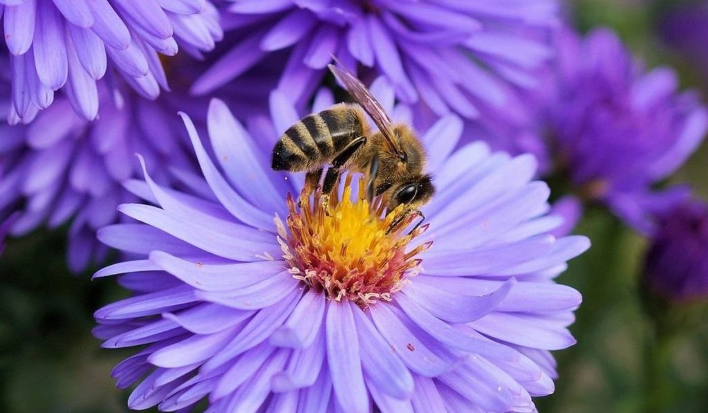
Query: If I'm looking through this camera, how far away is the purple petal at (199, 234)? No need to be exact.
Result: 10 centimeters
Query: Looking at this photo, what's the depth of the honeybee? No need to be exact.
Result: 11 centimeters
